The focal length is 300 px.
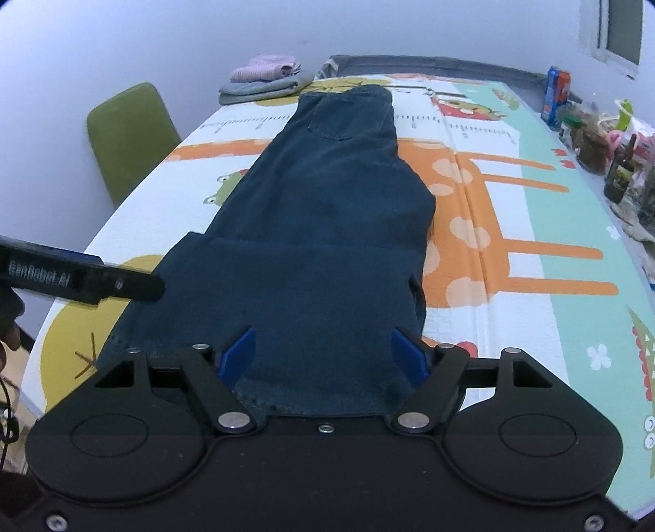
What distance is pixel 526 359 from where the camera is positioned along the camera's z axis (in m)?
0.075

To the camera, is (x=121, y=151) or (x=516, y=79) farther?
(x=516, y=79)

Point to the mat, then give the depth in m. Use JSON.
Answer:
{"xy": [512, 212], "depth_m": 0.384}

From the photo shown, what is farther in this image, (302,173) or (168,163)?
(168,163)

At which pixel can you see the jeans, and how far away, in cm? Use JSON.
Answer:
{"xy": [323, 229], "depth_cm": 35.0}

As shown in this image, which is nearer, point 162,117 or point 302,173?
point 302,173

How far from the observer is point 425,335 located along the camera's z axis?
27.1cm

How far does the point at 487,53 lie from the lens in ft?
4.751

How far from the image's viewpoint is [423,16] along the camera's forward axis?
1388 millimetres

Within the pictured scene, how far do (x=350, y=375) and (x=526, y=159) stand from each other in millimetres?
525

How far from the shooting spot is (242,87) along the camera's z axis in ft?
2.543

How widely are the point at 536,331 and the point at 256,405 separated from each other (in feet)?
0.922

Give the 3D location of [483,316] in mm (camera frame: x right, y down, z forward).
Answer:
(162, 56, 282)

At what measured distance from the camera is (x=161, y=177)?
1.798 ft

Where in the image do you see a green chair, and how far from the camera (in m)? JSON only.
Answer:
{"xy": [127, 138], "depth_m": 1.100}

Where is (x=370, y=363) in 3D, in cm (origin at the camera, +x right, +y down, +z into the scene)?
(3.7, 8.2, 23.7)

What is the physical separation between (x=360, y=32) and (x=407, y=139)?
1594mm

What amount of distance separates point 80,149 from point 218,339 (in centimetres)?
136.3

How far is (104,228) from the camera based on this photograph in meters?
0.467

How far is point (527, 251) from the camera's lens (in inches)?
13.13
